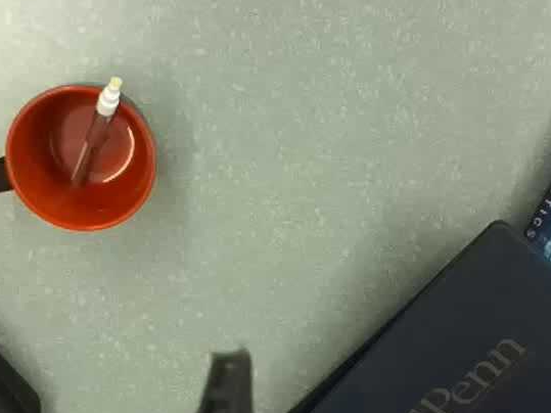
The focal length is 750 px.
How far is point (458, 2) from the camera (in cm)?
53.8
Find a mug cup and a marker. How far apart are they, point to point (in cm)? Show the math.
Mug cup: at (45, 186), depth ~ 50.1 cm
Marker: at (94, 137), depth ~ 47.0 cm
Offset in the image plane ~ 4.9 cm
Depth offset = 50.1 - 47.0 = 3.1 cm
Straight-line distance = sqrt(offset in the image plane**2 + depth offset**2) = sqrt(4.9**2 + 3.1**2) = 5.8 cm
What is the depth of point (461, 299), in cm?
54.9
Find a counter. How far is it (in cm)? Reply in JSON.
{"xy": [299, 102], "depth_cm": 54.6}
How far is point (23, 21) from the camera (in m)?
0.501
